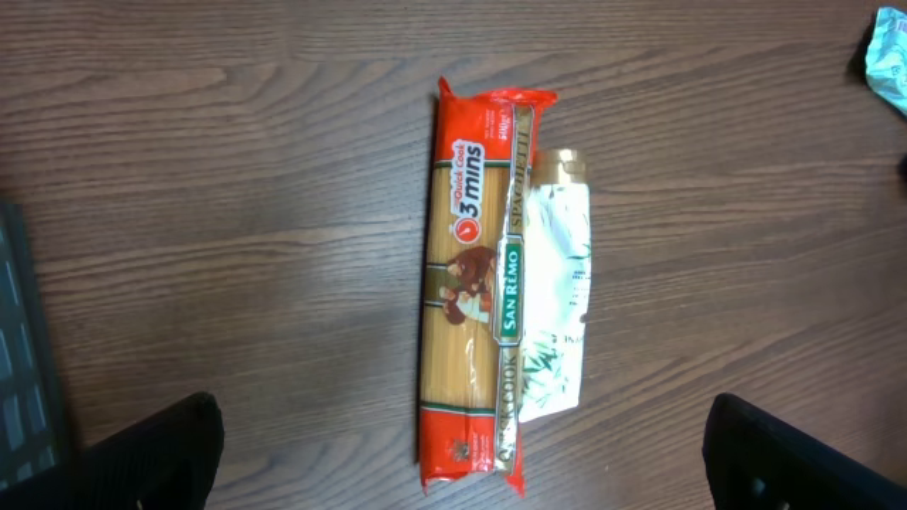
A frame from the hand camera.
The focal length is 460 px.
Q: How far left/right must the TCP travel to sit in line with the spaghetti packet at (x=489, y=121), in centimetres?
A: 2.5 centimetres to the right.
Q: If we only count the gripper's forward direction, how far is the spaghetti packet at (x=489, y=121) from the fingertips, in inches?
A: 10.7 inches.
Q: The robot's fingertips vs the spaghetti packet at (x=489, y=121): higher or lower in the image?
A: Lower.
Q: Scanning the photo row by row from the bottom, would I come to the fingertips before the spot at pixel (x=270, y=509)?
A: No.
